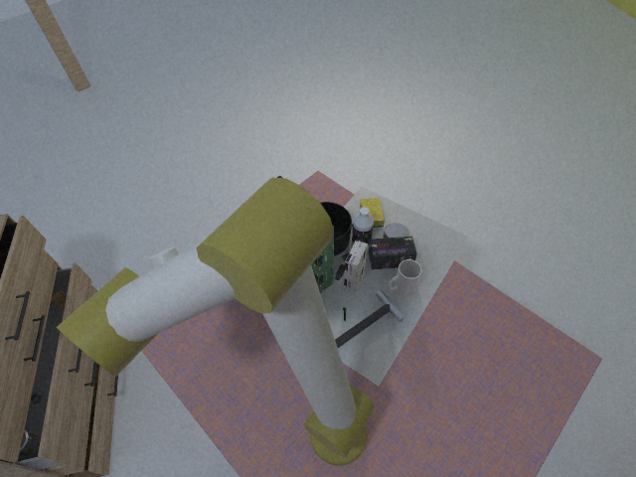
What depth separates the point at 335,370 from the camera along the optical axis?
657 millimetres

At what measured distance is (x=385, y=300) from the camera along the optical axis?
121.7cm

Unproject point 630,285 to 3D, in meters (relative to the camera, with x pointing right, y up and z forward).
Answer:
(1.524, -0.230, 1.938)

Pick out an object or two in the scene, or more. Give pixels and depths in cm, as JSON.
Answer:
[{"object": "hammer", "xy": [372, 318], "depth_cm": 118.2}, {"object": "sponge", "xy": [375, 210], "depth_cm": 142.1}, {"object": "mug", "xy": [405, 283], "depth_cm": 119.1}, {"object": "box", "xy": [391, 251], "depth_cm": 126.5}]

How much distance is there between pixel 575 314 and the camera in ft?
6.086

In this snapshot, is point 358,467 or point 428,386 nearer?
point 358,467

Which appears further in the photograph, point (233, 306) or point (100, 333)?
point (233, 306)

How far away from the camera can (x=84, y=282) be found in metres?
1.613

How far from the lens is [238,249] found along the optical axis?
1.315 ft

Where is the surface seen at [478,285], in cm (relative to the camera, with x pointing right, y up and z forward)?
(51.3, -15.1, 127.0)

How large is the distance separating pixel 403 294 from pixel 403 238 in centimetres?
18.6

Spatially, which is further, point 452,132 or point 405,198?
point 452,132

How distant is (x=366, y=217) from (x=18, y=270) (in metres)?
1.110

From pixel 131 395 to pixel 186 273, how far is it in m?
1.498

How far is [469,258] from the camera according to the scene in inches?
80.94

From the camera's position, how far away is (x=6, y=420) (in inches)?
44.47

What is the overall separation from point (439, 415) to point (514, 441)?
0.186m

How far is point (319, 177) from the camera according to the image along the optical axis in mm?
1582
